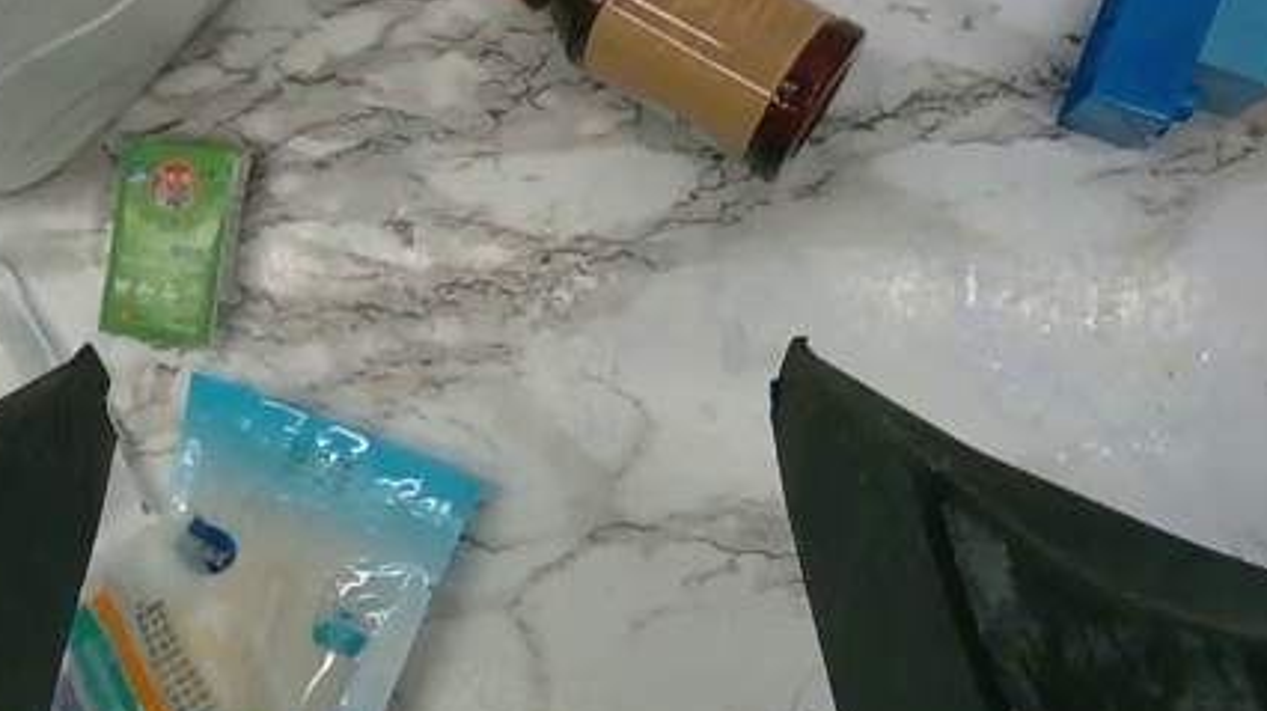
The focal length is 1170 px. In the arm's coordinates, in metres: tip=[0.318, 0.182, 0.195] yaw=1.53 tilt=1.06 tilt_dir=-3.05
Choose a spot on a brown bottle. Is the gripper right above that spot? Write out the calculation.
Brown bottle: at (673, 22)
Going straight down, the gripper lands at: (618, 414)
Error right in the picture: about 0.022 m
Error up in the picture: about 0.093 m
Picture right, in the arm's axes = (cos(yaw), sin(yaw)) = (cos(1.53), sin(1.53)) = (0.041, 0.999)
Picture up, in the arm's axes = (-sin(yaw), cos(yaw)) = (-0.999, 0.041)
Move = error right * picture right + error up * picture up = 0.022 * (0.041, 0.999) + 0.093 * (-0.999, 0.041) = (-0.092, 0.026) m
Goal = tip + move = (0.318, 0.182) + (-0.092, 0.026) = (0.226, 0.208) m
Distance to move = sqrt((-0.092)^2 + 0.026^2) = 0.096 m
Lined up (within 0.02 m)? 0.096 >= 0.02, so no
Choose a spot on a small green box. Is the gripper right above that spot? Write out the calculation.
Small green box: at (176, 200)
Going straight down, the gripper lands at: (618, 414)
Error right in the picture: about -0.124 m
Error up in the picture: about 0.062 m
Picture right, in the arm's axes = (cos(yaw), sin(yaw)) = (cos(1.53), sin(1.53)) = (0.041, 0.999)
Picture up, in the arm's axes = (-sin(yaw), cos(yaw)) = (-0.999, 0.041)
Move = error right * picture right + error up * picture up = -0.124 * (0.041, 0.999) + 0.062 * (-0.999, 0.041) = (-0.067, -0.121) m
Goal = tip + move = (0.318, 0.182) + (-0.067, -0.121) = (0.251, 0.061) m
Distance to move = sqrt((-0.067)^2 + (-0.121)^2) = 0.138 m
Lined up (within 0.02 m)? 0.138 >= 0.02, so no
